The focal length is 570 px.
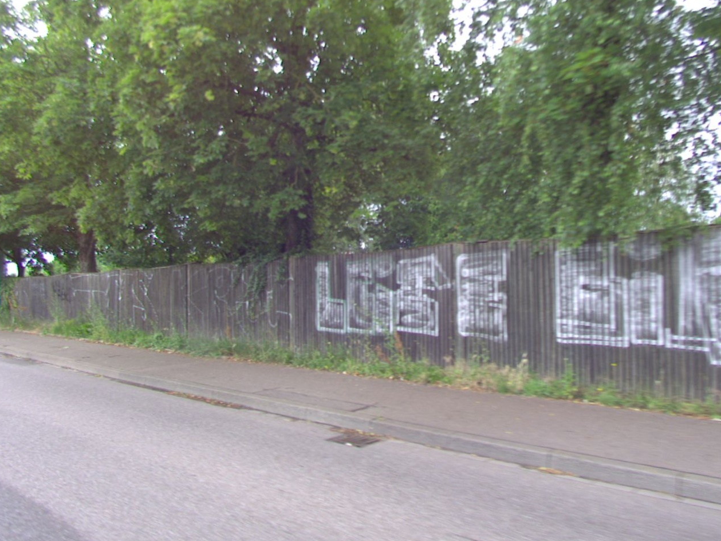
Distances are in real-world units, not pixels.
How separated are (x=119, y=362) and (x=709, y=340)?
34.0 feet

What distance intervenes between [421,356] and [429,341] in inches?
12.2

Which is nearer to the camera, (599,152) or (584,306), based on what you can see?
(599,152)

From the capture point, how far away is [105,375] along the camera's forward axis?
1035cm

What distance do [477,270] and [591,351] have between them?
1967 millimetres

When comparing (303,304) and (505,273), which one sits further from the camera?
(303,304)

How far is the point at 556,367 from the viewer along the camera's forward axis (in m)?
7.36

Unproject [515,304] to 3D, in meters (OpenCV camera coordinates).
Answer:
(2.15, 0.46, 7.78)

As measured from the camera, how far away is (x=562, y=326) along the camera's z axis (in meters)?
7.32

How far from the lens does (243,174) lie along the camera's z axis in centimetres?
859

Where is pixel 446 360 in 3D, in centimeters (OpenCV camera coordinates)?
(131, 132, 852)

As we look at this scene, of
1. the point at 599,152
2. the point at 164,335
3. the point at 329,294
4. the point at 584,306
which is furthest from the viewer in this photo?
the point at 164,335

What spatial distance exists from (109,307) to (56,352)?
10.9 ft

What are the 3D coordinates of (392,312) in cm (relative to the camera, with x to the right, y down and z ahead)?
(51, 64, 886)

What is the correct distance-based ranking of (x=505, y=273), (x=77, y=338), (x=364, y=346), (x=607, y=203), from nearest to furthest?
(x=607, y=203) → (x=505, y=273) → (x=364, y=346) → (x=77, y=338)

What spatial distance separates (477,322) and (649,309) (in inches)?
93.8

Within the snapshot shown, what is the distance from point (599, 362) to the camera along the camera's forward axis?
6.97 meters

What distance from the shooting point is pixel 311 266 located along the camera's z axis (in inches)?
426

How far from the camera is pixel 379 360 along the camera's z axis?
28.9 ft

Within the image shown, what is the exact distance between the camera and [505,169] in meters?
7.95

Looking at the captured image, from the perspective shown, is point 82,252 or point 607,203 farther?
point 82,252

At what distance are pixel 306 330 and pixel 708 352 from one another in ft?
22.6

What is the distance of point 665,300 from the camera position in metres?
6.42
